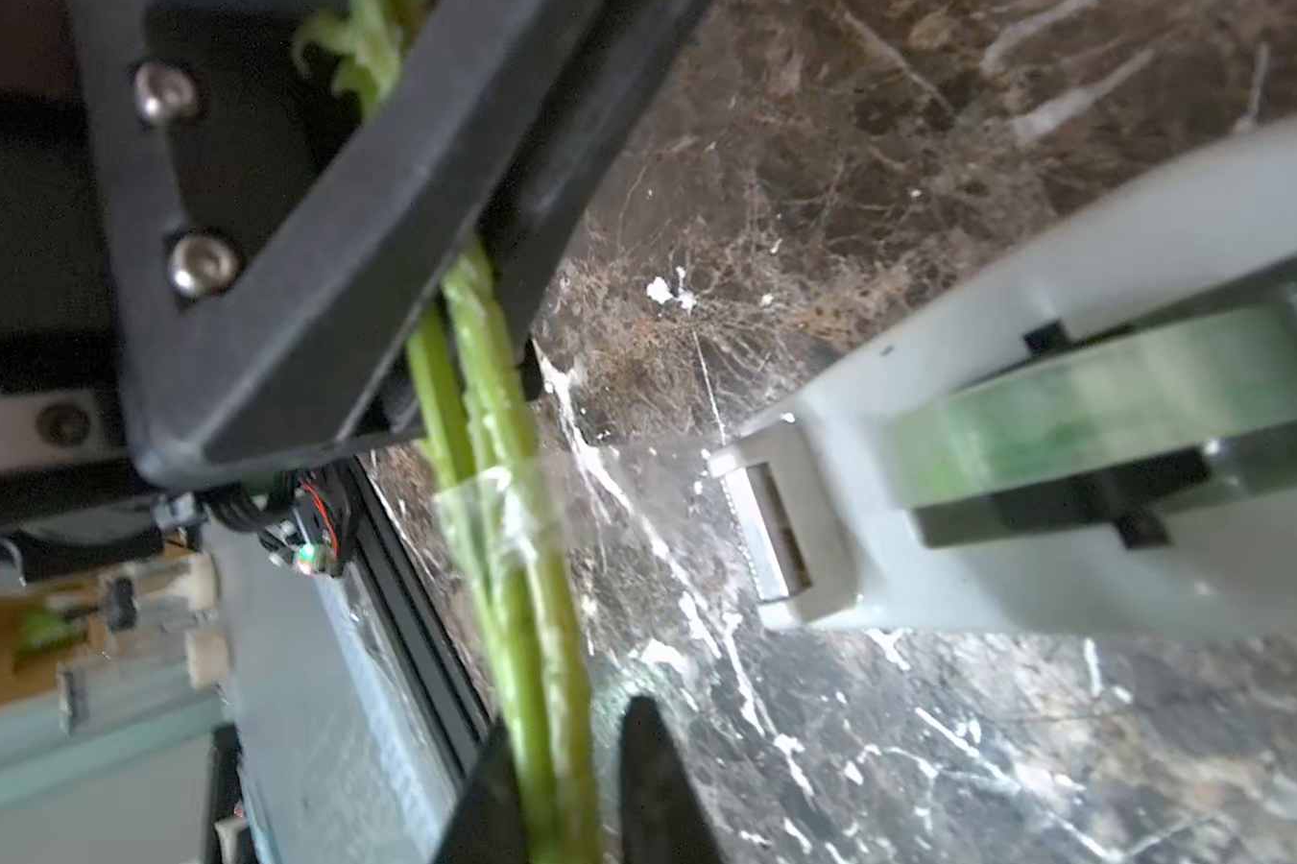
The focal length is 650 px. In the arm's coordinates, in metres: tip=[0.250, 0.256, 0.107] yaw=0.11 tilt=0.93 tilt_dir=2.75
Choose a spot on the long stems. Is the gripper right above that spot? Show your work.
Long stems: at (526, 644)
Spot straight below the gripper: (886, 575)
Error right in the image ≈ 0.009 m (as if seen from straight overhead; perspective puts the point's pixel left of the landing spot)
Error up in the image ≈ 0.022 m (as if seen from straight overhead; perspective puts the point's pixel below the landing spot)
Image right, in the arm's axes = (cos(yaw), sin(yaw)) = (cos(0.11), sin(0.11)) = (0.994, 0.110)
Image up, in the arm's axes = (-sin(yaw), cos(yaw)) = (-0.110, 0.994)
Move = error right · image right + error up · image up = 0.009 · (0.994, 0.110) + 0.022 · (-0.110, 0.994) = (0.007, 0.023) m
New position = tip + move = (0.250, 0.256) + (0.007, 0.023) = (0.257, 0.279) m
Length of the move = √(0.007² + 0.023²) = 0.024 m
Lined up (within 0.02 m)? 0.024 ≥ 0.02, so no
